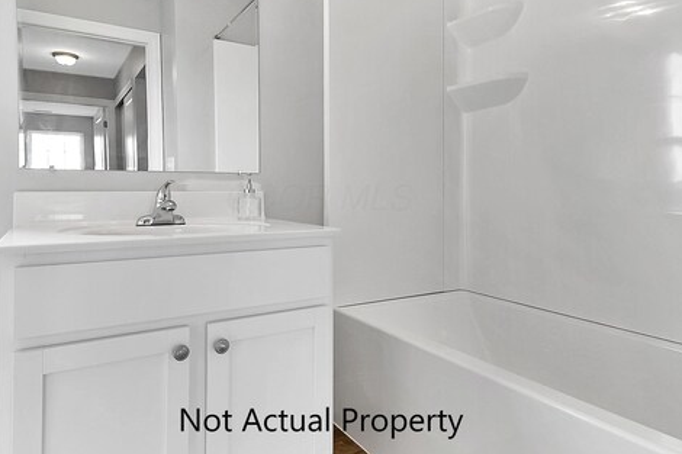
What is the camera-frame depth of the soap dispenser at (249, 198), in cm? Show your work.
Edge pixels: (250, 175), (250, 221)
Physical span parallel to the image plane ≈ 16.4 cm
Span in pixels = 221 - 175 = 46 px
Focal length ≈ 470 px
Depth = focal length · physical span / span in pixels = 470 · 16.4 / 46 = 167.6 cm
